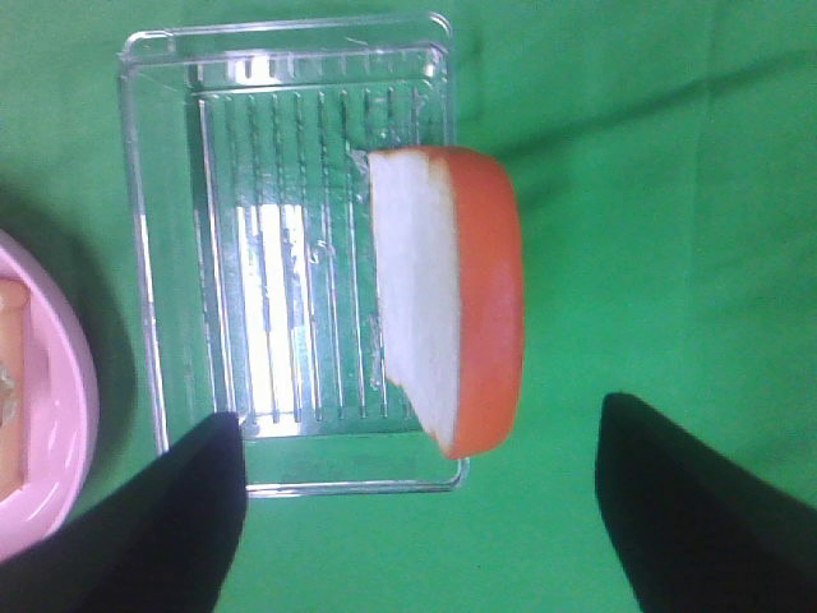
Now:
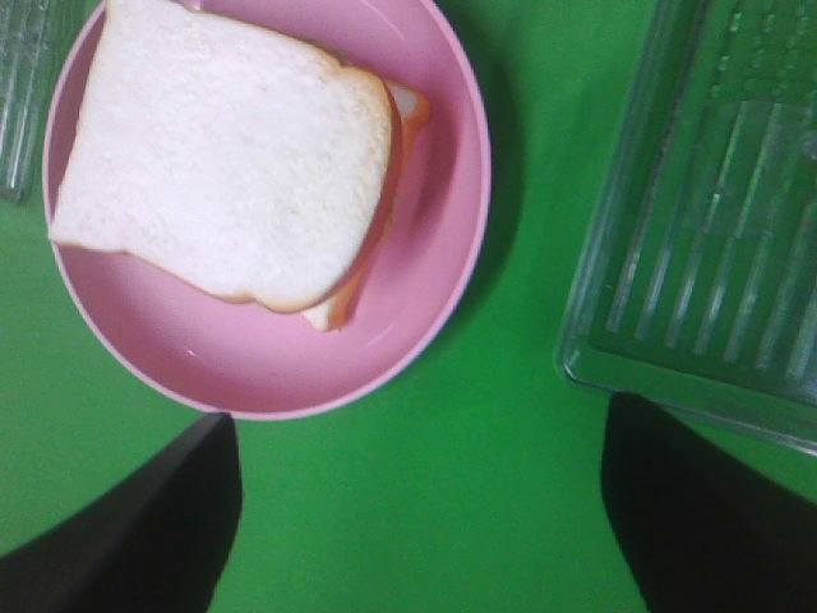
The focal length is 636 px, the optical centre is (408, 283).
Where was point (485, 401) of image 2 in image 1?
hidden
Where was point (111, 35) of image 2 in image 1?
out of view
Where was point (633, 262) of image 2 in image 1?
[233, 365]
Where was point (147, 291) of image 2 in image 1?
out of view
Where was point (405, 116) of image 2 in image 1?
out of view
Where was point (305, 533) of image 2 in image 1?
out of view
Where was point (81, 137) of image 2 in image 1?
out of view
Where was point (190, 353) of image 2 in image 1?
out of view
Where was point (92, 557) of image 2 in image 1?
on the gripper
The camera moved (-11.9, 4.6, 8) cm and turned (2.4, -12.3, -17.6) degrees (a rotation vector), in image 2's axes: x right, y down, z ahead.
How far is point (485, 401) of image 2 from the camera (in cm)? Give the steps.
Match in image 1: hidden, so can't triangulate
Depth ≈ 27.7 cm
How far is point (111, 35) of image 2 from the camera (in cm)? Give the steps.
Match in image 1: out of view, so can't triangulate
Depth ≈ 25.2 cm
